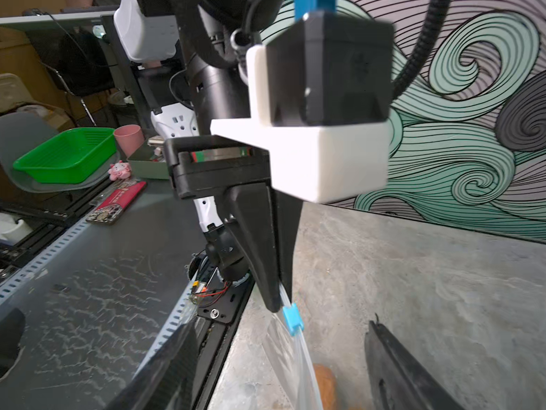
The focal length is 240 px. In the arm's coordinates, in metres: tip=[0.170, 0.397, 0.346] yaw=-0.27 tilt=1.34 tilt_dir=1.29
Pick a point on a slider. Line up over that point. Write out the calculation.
Slider: pixel (293, 317)
Spot straight below the gripper: below the image
Gap right in the image ≈ 0.007 m
Gap up in the image ≈ 0.026 m
Image right, in the arm's axes = (cos(yaw), sin(yaw)) = (cos(-0.27), sin(-0.27)) = (0.964, -0.267)
Image up, in the arm's axes = (-sin(yaw), cos(yaw)) = (0.267, 0.964)
Move = gap right × image right + gap up × image up = 0.007 × (0.964, -0.267) + 0.026 × (0.267, 0.964) = (0.014, 0.023) m
Target = tip + move = (0.170, 0.397) + (0.014, 0.023) = (0.184, 0.420) m
Length of the move = √(0.014² + 0.023²) = 0.027 m
Already lined up (within 0.02 m)? 0.027 ≥ 0.02, so no
